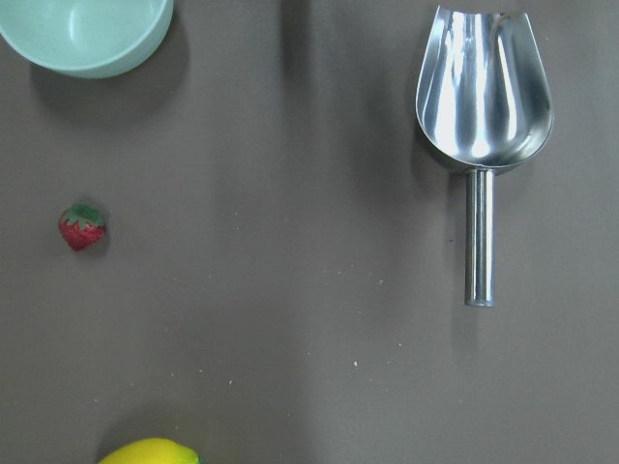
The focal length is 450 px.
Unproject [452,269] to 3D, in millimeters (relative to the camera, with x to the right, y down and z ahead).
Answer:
(110, 30, 347)

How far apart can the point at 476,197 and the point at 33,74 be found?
0.370 metres

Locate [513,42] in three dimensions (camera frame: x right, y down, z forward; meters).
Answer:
(0.155, -0.145, 0.342)

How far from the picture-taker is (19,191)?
0.366 m

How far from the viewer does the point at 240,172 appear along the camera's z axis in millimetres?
360

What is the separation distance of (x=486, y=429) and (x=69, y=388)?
32.2cm

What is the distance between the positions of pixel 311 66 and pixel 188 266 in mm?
191

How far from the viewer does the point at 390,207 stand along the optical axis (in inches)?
13.90

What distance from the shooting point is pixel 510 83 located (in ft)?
1.105

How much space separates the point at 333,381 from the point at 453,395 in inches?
3.58

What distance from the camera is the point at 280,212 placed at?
0.356m

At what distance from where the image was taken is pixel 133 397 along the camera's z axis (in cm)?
34.7

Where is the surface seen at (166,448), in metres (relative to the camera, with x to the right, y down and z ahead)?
(-0.100, 0.152, 0.311)

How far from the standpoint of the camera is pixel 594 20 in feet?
1.183

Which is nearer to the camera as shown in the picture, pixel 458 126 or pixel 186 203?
pixel 458 126

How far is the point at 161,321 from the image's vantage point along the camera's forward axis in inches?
13.84

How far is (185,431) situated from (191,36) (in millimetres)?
318

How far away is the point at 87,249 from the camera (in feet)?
1.178

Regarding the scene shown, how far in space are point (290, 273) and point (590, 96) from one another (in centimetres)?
27.7
